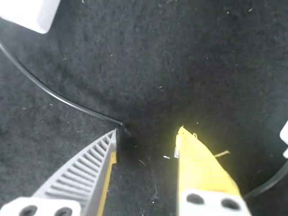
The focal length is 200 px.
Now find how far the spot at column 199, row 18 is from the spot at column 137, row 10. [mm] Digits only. 38
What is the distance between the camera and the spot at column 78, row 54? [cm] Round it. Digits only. 12
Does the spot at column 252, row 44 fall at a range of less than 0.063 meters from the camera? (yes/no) No.
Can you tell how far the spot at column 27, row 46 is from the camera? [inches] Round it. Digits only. 5
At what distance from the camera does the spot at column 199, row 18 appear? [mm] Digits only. 123
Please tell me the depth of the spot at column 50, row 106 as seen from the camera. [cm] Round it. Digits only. 12
